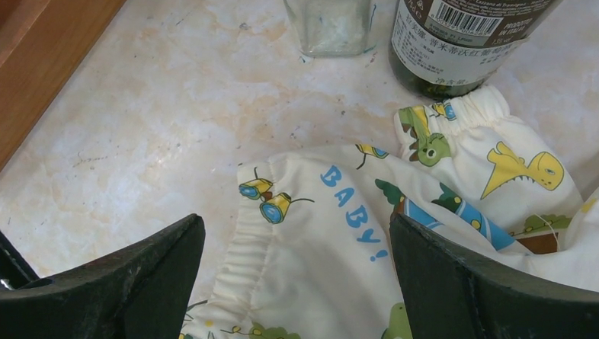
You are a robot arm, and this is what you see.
[INFO] the cream dinosaur-print baby garment near 349,281 depth (from camera): 183 millimetres
[INFO] point 62,129 depth (from camera): 286 millimetres
[INFO] point 452,116 depth (from camera): 218 millimetres
[INFO] point 322,112 depth (from camera): 252 millimetres
[INFO] point 110,247 depth (from camera): 262 millimetres
[INFO] point 434,202 depth (from camera): 197 millimetres
[INFO] point 202,78 vs point 591,269 depth delta: 123 millimetres
